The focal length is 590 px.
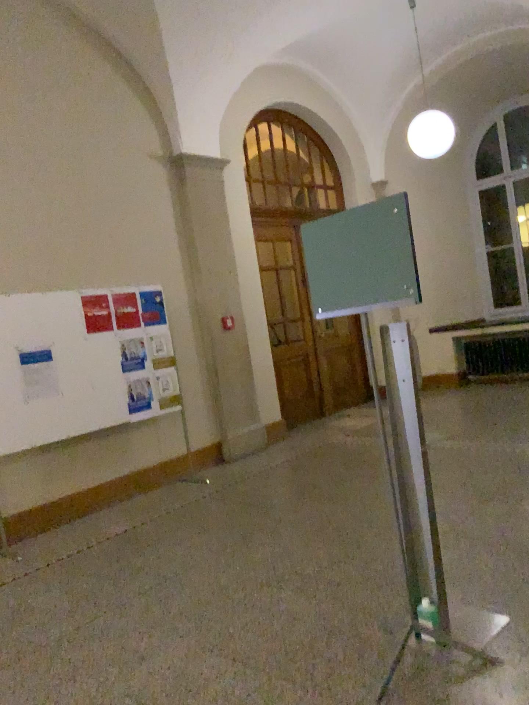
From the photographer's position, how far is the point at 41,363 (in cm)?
464

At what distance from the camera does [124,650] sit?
277cm

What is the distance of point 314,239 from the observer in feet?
7.84

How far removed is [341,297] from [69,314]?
3.19 metres

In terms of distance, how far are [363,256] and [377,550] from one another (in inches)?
79.6

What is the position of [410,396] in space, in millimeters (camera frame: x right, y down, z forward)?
(634, 223, 2525)

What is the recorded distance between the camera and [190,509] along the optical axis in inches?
191

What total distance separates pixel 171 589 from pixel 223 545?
64cm

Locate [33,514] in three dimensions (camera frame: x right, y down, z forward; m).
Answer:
(-1.89, 1.40, 4.83)

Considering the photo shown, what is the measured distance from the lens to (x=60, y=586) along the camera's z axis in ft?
11.9

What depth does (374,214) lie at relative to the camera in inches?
85.9

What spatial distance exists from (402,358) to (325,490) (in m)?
2.66

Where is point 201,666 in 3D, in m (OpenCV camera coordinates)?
(-0.27, 1.39, 2.55)

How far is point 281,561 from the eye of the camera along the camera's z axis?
3.53m

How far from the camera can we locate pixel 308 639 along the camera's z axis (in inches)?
104

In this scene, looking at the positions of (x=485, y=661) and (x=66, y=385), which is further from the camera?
(x=66, y=385)

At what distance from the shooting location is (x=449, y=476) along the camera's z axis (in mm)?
4695

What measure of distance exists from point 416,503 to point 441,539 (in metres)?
1.15

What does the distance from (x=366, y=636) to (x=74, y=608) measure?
1678mm
